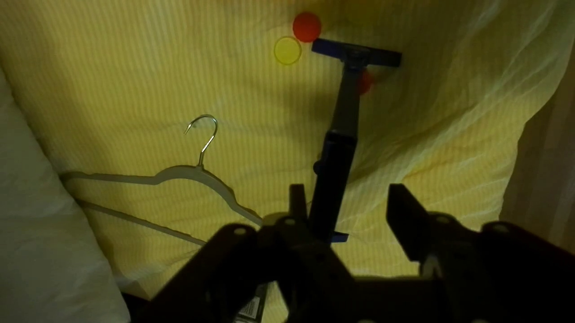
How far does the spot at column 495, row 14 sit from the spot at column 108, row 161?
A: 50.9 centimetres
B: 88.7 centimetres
A
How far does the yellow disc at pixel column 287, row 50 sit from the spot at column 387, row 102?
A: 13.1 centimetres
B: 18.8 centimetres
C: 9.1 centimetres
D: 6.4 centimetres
A
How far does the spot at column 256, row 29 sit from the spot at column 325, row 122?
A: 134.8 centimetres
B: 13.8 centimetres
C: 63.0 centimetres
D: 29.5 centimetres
B
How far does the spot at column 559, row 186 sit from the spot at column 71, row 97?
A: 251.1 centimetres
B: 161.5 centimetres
B
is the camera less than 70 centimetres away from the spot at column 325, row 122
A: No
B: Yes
B
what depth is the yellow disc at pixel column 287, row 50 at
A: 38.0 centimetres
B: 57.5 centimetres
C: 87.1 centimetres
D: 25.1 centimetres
A
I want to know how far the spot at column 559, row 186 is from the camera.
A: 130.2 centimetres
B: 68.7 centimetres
A
